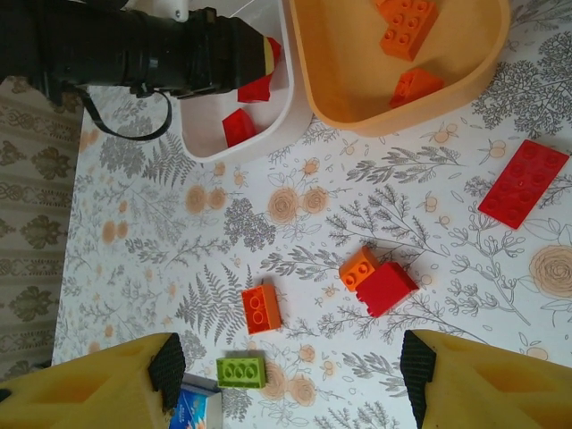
### So how far away from us is the blue packet seen at (x=192, y=407) in this picture?
[1] 0.40 m [2] 0.66 m [3] 1.06 m
[1] 0.40 m

### In terms of distance to the camera, which is greater: the small orange brick seen at (x=358, y=266) or the surface at (x=115, y=286)?
[1] the surface at (x=115, y=286) [2] the small orange brick seen at (x=358, y=266)
[1] the surface at (x=115, y=286)

### Not the pixel distance, the real one: how far is the lime green brick seen at (x=241, y=371) from the long red brick seen at (x=524, y=183)?
[1] 0.67 m [2] 0.33 m
[2] 0.33 m

### From where this photo was taken, how far away is the lime green brick seen at (x=241, y=371)?
[1] 0.62 m [2] 0.39 m
[2] 0.39 m

